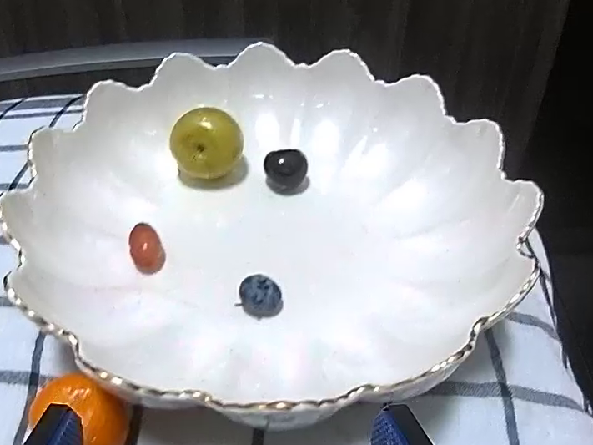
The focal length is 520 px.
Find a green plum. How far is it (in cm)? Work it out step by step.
Position in the image: (206, 142)
Edge pixels: (170, 143), (243, 143)
Size in the image = 243 - 170 = 73 px
Real size: about 4.6 cm
Depth = focal length * real size / size in the image = 520 * 4.6 / 73 = 32.8 cm
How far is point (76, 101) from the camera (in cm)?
44.4
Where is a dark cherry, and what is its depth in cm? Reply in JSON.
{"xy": [285, 169], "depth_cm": 32.2}
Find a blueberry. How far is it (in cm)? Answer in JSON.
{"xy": [260, 296], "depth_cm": 26.0}
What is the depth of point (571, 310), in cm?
59.5
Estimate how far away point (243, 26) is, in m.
0.625
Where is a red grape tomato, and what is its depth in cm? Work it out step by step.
Position in the image: (146, 246)
Edge pixels: (136, 224), (155, 273)
Size in the image = sqrt((155 - 136)^2 + (273 - 224)^2) = 53 px
Real size: about 3.0 cm
Depth = focal length * real size / size in the image = 520 * 3.0 / 53 = 29.4 cm
